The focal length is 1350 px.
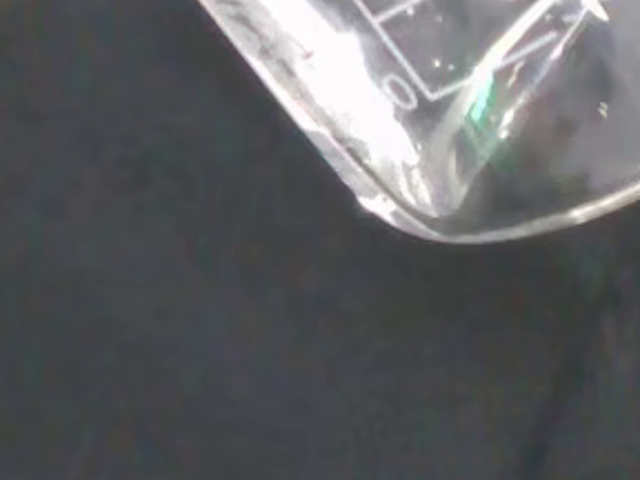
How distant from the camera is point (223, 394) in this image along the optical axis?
266 millimetres

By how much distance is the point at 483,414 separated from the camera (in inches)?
11.72

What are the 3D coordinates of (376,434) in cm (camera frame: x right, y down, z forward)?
(1.2, 4.0, 28.2)

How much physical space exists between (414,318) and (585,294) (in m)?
0.049

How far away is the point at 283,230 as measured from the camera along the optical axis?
281 millimetres

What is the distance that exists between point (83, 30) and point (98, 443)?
0.082 meters

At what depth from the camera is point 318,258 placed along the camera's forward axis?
0.284m

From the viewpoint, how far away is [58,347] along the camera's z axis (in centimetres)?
25.0

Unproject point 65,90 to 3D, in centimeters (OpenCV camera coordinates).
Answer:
(-5.0, -2.9, 26.2)

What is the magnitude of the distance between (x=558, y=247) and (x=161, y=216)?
0.332ft

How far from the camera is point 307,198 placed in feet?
0.938

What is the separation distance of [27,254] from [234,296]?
0.044 meters

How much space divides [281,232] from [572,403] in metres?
0.080

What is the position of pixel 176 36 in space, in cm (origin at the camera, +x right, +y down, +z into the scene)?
(-2.9, -4.2, 27.8)

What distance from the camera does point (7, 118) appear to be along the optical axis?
254mm

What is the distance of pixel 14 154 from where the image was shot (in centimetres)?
25.3

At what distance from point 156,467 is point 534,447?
0.298 feet

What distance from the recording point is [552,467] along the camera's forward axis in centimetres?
30.4
